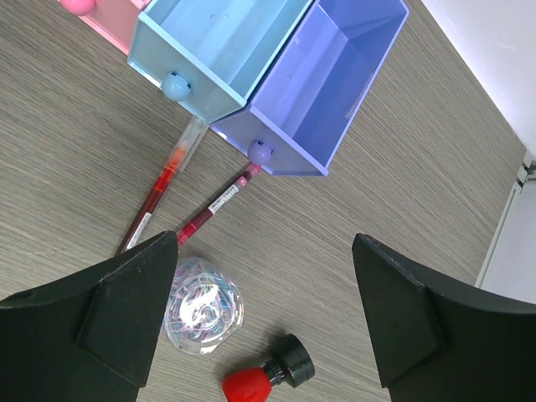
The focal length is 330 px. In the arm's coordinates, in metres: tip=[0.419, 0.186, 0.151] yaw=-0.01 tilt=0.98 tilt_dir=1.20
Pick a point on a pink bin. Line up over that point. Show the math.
Pink bin: at (112, 17)
Where the gripper would land: (193, 225)
Offset right in the picture ≈ -0.061 m
Offset up in the picture ≈ 0.131 m
Picture right, in the arm's axes = (cos(yaw), sin(yaw)) = (cos(-0.01), sin(-0.01)) = (1.000, -0.010)
Picture up, in the arm's axes = (-sin(yaw), cos(yaw)) = (0.010, 1.000)
Move = offset right * picture right + offset up * picture up = -0.061 * (1.000, -0.010) + 0.131 * (0.010, 1.000) = (-0.060, 0.132) m
Goal = tip + move = (0.419, 0.186) + (-0.060, 0.132) = (0.359, 0.318) m
Distance to move = sqrt((-0.060)^2 + 0.132^2) = 0.145 m
Lined up before the move (within 0.02 m)? 0.145 >= 0.02, so no
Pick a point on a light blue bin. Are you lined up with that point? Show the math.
Light blue bin: at (220, 43)
Where the gripper would land: (193, 225)
Offset right in the picture ≈ 0.020 m
Offset up in the picture ≈ 0.147 m
Picture right, in the arm's axes = (cos(yaw), sin(yaw)) = (cos(-0.01), sin(-0.01)) = (1.000, -0.010)
Picture up, in the arm's axes = (-sin(yaw), cos(yaw)) = (0.010, 1.000)
Move = offset right * picture right + offset up * picture up = 0.020 * (1.000, -0.010) + 0.147 * (0.010, 1.000) = (0.021, 0.147) m
Goal = tip + move = (0.419, 0.186) + (0.021, 0.147) = (0.440, 0.333) m
Distance to move = sqrt(0.021^2 + 0.147^2) = 0.148 m
Lined up (within 0.02 m)? 0.148 >= 0.02, so no
